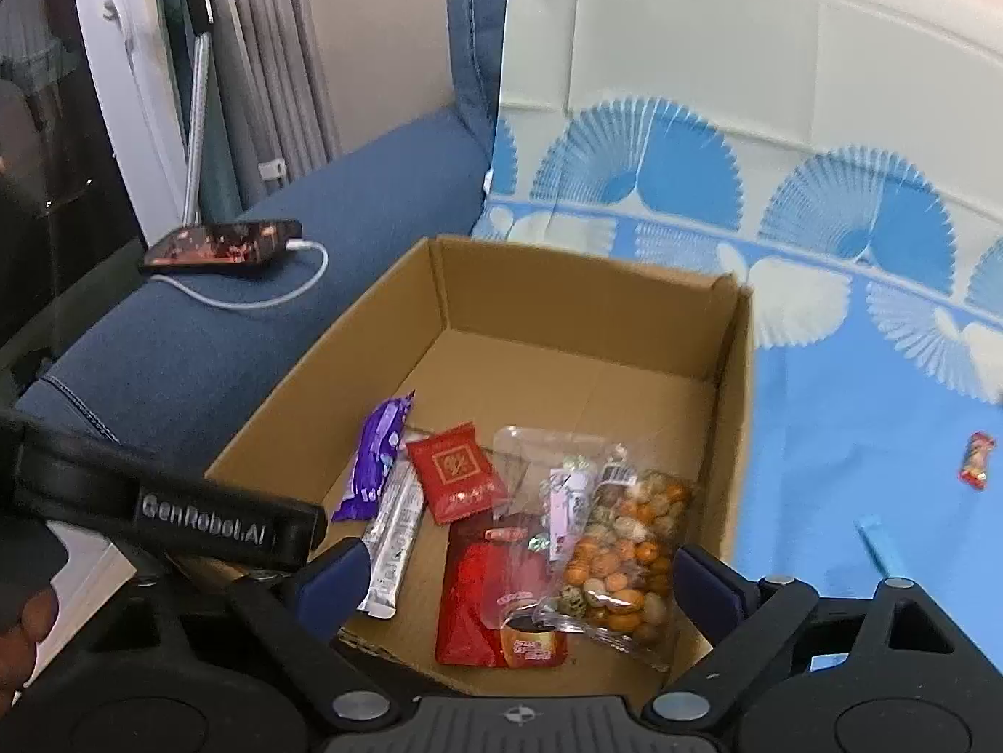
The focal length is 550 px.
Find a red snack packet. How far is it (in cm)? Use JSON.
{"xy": [461, 485], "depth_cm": 37.6}
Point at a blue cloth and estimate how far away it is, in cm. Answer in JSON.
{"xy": [170, 374], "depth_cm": 32.8}
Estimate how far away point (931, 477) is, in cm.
38.3
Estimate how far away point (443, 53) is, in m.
0.81
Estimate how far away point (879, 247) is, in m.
0.54
